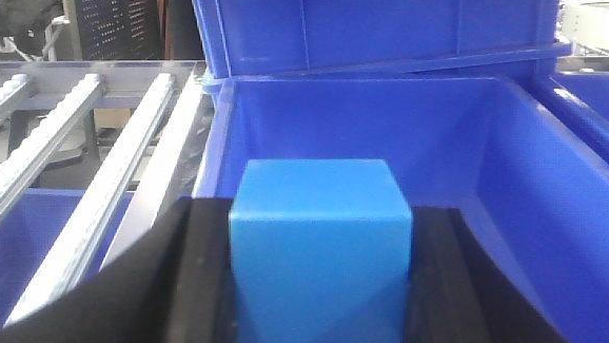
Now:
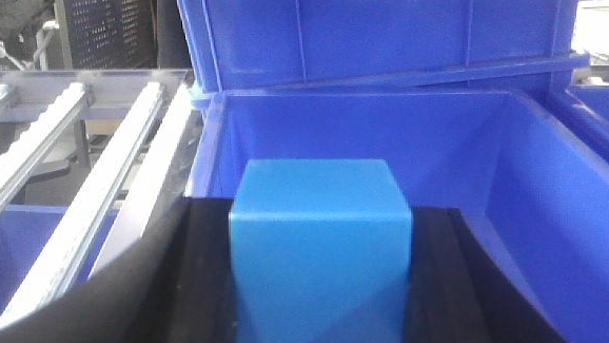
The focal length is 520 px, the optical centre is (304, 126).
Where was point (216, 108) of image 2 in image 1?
[227, 91]
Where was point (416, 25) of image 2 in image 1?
[411, 17]
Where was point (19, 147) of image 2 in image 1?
[40, 132]
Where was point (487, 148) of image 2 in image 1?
[476, 130]
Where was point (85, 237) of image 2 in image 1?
[106, 212]
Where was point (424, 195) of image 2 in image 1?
[415, 175]
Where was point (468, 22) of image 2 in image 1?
[459, 14]
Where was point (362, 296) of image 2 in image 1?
moved
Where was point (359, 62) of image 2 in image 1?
[358, 51]
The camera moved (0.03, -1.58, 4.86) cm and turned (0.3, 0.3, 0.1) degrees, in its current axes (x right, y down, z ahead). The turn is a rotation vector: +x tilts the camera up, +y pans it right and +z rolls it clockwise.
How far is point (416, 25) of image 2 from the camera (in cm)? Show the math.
Match in image 1: (411, 17)
Lens distortion: small
Without the rotation = (411, 17) rotated by (-0.3, -0.3, -0.1) degrees = (408, 20)
Parallax in x = 408 - 416 = -8 px, too small to triangulate
Estimated depth ~ 56.4 cm
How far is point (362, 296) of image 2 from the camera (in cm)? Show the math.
Match in image 1: it moved, so can't triangulate
Estimated depth ~ 10.4 cm
